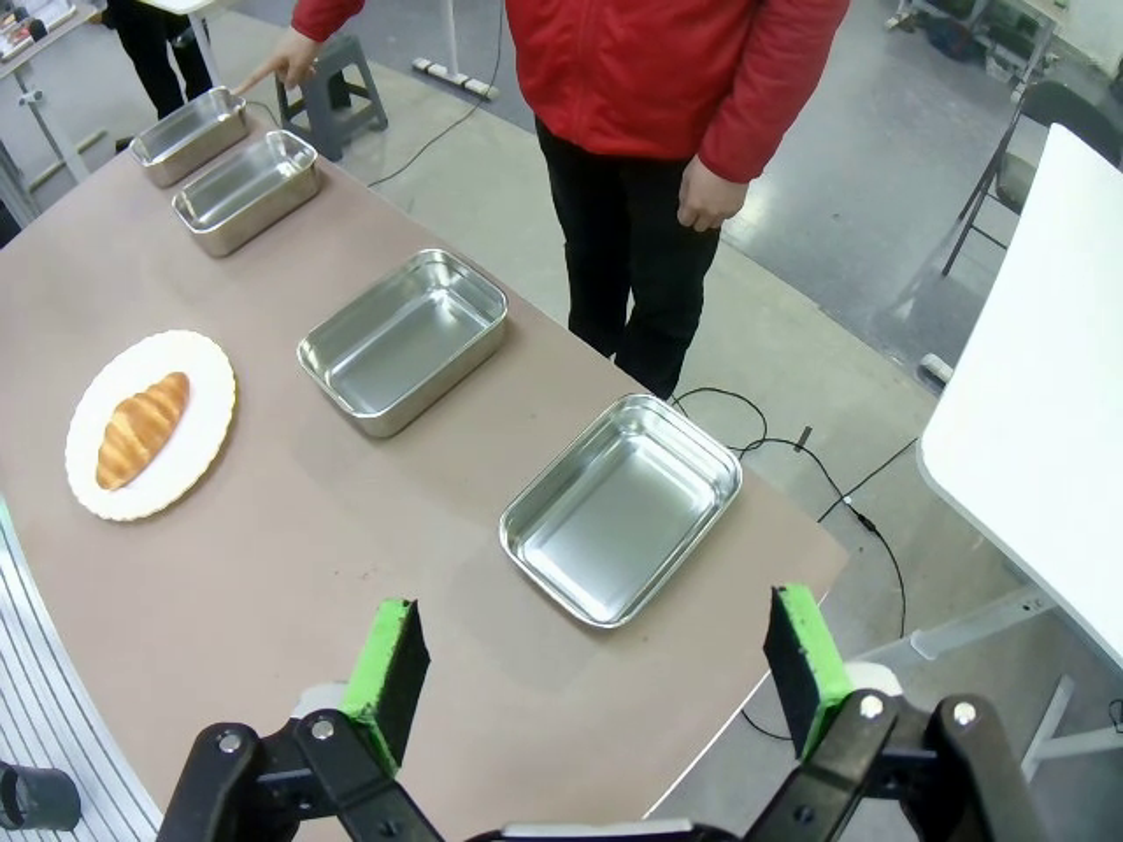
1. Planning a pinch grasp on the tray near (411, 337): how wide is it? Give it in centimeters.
19.0 centimeters
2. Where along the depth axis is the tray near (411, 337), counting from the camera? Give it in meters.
0.628 meters
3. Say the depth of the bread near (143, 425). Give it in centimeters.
53.2 centimeters
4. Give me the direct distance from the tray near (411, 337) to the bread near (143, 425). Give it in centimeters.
29.2 centimeters
